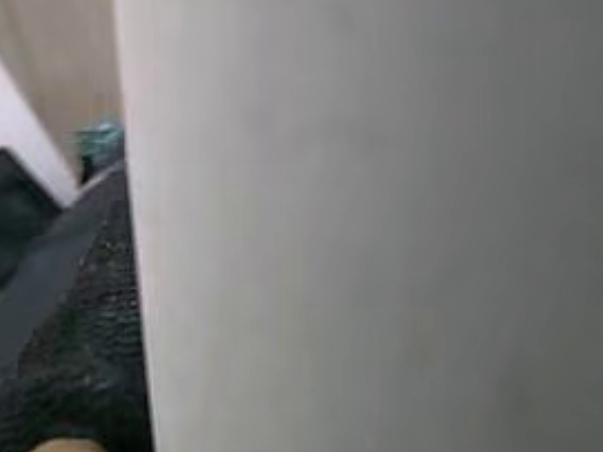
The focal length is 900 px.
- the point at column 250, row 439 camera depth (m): 0.063
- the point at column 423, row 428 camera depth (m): 0.058
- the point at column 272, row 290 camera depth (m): 0.057
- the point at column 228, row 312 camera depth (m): 0.060
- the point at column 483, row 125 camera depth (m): 0.048
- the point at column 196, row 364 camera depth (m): 0.064
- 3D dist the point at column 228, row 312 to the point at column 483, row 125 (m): 0.022
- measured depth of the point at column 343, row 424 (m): 0.059
